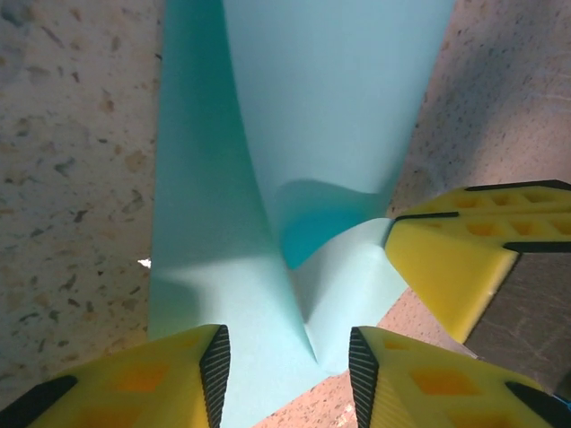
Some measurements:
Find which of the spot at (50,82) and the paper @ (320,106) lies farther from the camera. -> the paper @ (320,106)
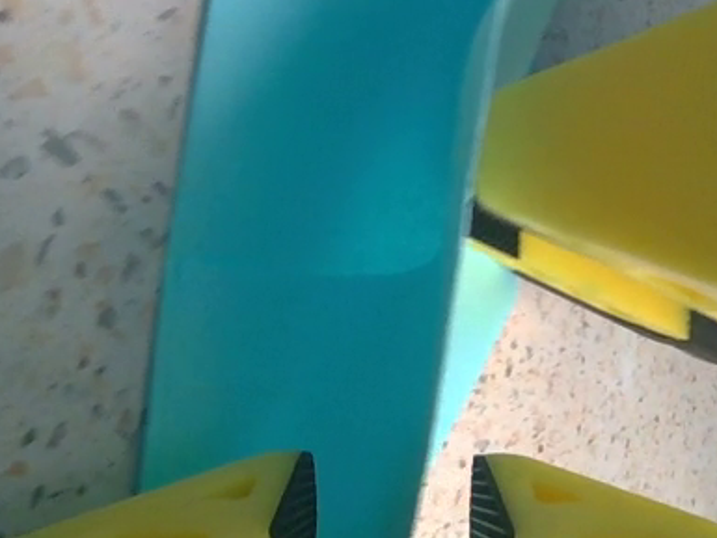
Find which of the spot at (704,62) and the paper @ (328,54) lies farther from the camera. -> the paper @ (328,54)
